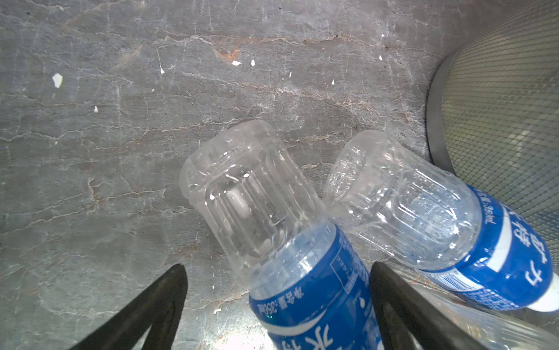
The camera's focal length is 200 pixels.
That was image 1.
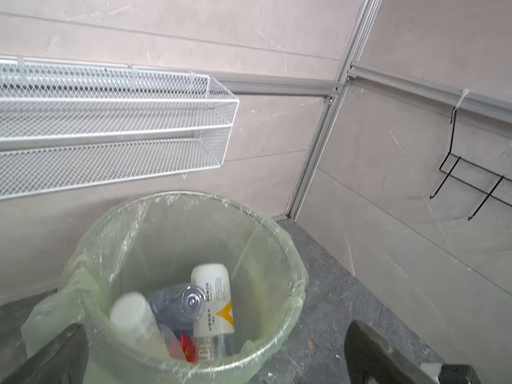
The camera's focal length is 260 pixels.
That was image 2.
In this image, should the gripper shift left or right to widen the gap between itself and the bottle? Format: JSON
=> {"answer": "right"}
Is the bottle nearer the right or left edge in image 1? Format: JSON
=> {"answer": "right"}
